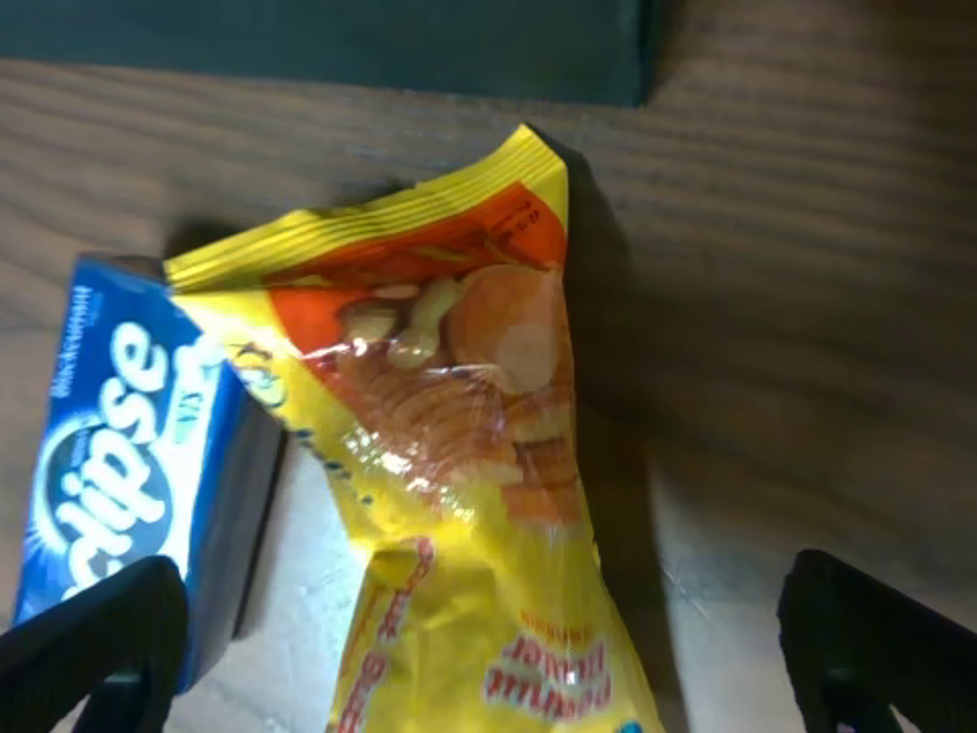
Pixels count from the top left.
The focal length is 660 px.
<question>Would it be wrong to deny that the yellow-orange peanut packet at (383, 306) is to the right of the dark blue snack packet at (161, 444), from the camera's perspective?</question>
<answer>Yes</answer>
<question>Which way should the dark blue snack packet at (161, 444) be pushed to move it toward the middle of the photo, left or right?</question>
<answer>Right</answer>
